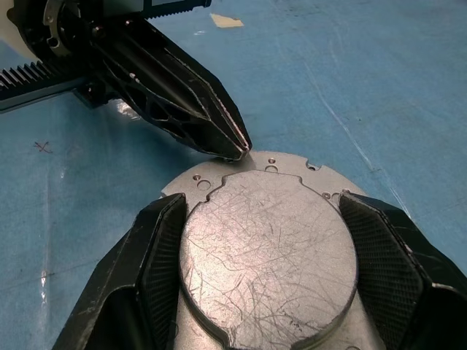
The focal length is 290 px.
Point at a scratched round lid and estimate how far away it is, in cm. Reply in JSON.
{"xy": [268, 259], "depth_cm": 8.1}
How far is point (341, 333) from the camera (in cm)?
7.4
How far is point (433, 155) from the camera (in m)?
0.176
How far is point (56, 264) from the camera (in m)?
0.127
